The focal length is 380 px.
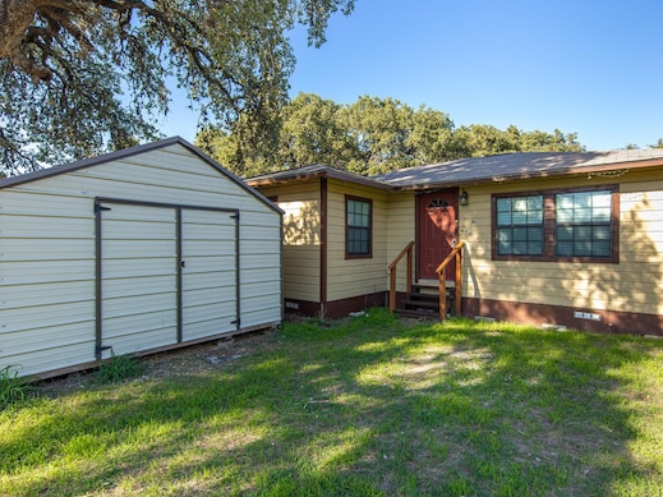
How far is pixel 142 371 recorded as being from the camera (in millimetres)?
4467

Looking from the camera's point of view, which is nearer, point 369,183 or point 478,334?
point 478,334

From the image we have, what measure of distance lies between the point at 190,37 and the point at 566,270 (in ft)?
28.7

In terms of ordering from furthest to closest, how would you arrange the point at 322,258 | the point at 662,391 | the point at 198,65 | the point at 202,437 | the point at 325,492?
the point at 198,65 > the point at 322,258 > the point at 662,391 > the point at 202,437 > the point at 325,492

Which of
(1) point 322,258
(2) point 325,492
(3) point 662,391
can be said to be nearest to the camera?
(2) point 325,492

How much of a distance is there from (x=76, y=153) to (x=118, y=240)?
7592mm

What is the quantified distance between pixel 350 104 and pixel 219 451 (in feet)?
77.8

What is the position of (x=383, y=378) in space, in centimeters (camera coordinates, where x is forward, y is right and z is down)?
(405, 57, 139)

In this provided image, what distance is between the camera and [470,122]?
24.6 meters

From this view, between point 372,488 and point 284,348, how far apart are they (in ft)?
10.9

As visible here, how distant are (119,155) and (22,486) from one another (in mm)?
3363

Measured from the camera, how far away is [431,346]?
5193mm

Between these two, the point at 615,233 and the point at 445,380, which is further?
the point at 615,233

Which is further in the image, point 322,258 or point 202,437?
point 322,258

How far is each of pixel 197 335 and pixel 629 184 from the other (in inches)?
265

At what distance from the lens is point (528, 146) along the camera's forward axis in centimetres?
2449

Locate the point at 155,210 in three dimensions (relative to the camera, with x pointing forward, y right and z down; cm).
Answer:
(490, -221, -49)

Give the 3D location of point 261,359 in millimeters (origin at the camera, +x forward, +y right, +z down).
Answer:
(4903, -881, 1413)

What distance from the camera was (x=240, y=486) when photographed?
2280 millimetres

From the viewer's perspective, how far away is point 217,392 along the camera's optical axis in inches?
149

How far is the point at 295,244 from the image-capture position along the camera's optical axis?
24.9 ft

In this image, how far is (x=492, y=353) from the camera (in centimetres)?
478

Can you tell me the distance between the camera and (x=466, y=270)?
23.4ft
